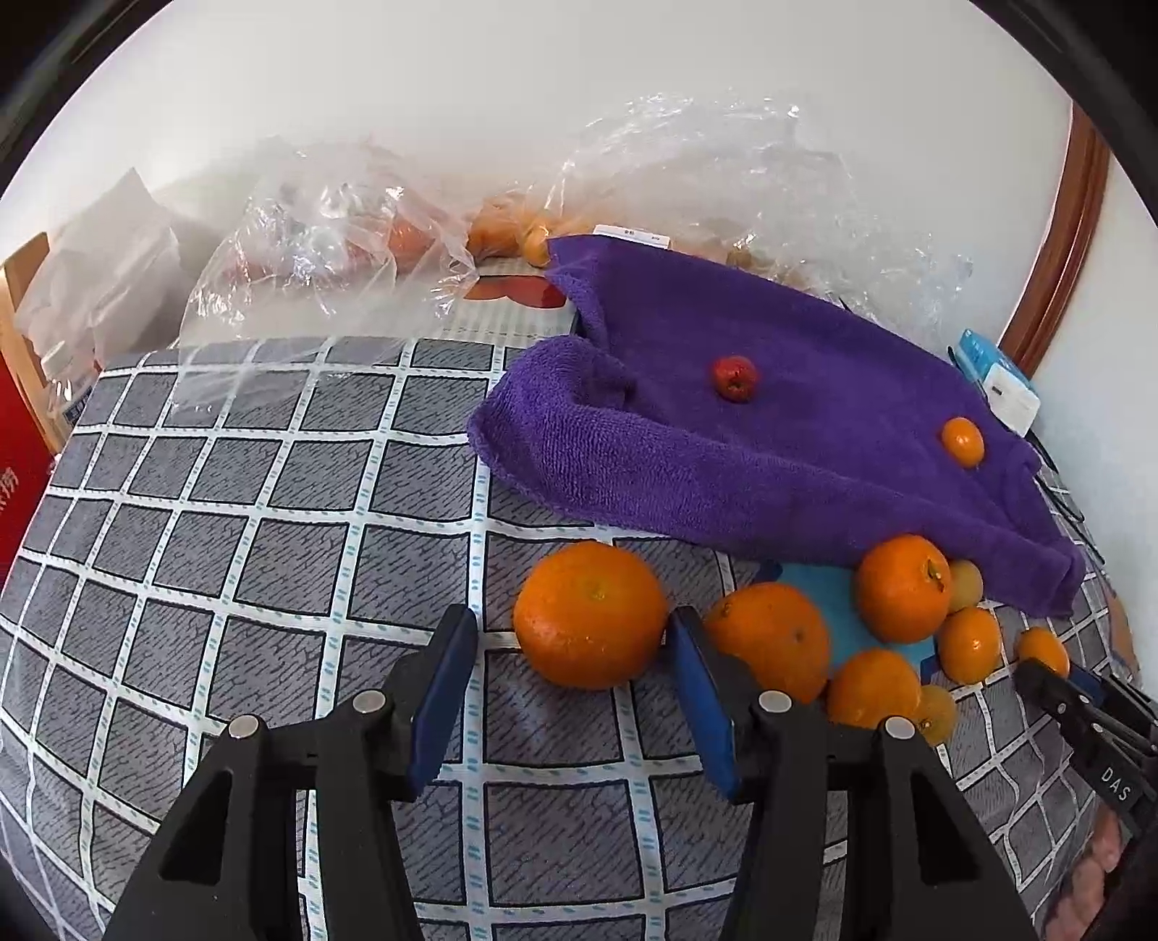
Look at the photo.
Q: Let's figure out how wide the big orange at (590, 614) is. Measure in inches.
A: Something like 1.5 inches.
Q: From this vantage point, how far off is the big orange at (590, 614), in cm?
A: It's about 10.1 centimeters away.
